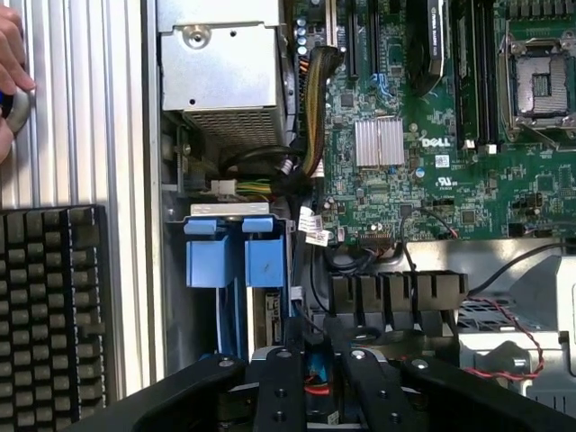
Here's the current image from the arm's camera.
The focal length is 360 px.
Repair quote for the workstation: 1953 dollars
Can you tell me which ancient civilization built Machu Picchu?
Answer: The Inca
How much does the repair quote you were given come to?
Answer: 1953 dollars
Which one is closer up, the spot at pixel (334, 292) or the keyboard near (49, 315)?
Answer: spot at pixel (334, 292)
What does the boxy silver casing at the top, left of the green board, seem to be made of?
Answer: Metal
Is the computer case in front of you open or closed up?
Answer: Open
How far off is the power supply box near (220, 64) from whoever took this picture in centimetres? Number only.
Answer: 19.2
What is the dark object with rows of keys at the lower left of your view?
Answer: A keyboard
